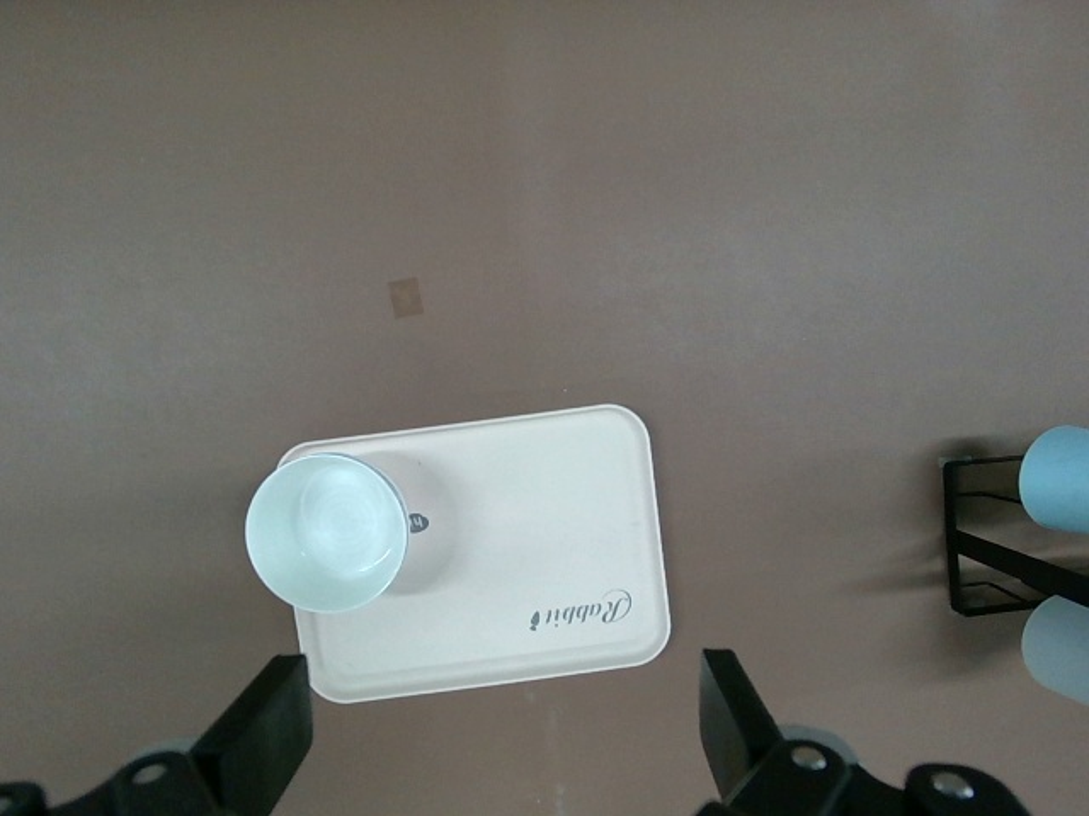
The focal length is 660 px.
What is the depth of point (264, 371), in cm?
53.7
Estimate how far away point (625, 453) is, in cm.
54.4
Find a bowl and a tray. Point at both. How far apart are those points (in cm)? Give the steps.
Bowl: pixel (325, 531), depth ≈ 53.0 cm
Tray: pixel (530, 544), depth ≈ 54.9 cm
Offset across the image ≈ 16.5 cm
Depth offset = 54.9 − 53.0 = 1.9 cm
Straight-line distance = √(offset across the image² + depth offset²) = √(16.5² + 1.9²) = 16.6 cm
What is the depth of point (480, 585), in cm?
55.1
